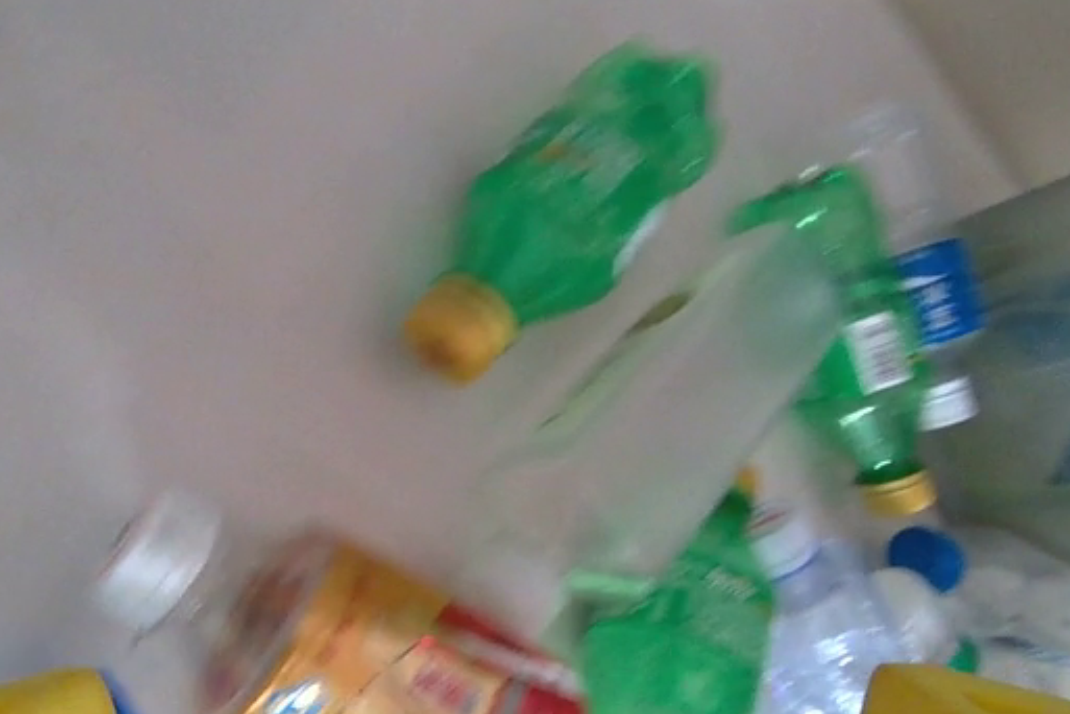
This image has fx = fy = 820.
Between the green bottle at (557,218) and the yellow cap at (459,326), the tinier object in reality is the yellow cap.
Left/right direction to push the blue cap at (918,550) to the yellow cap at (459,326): left.
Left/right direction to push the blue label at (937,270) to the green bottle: left.
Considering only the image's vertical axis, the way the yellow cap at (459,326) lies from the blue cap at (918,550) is up.
